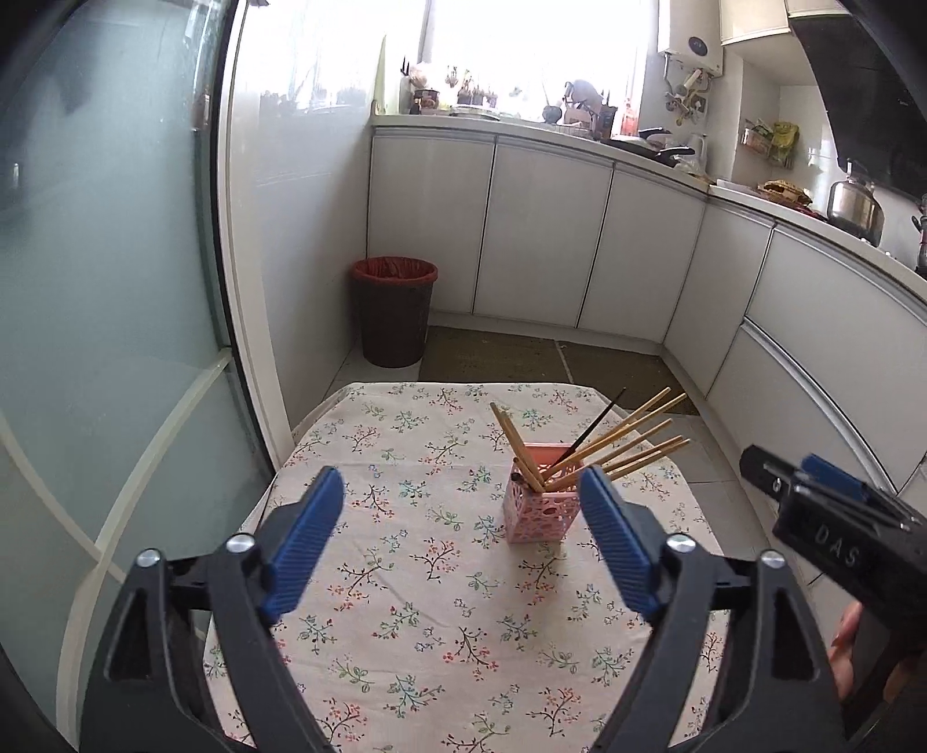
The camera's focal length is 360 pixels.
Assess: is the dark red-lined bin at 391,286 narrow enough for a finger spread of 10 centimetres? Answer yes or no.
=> no
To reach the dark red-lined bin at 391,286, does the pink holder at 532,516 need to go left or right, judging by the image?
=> left
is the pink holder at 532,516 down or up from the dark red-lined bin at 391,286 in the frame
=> down
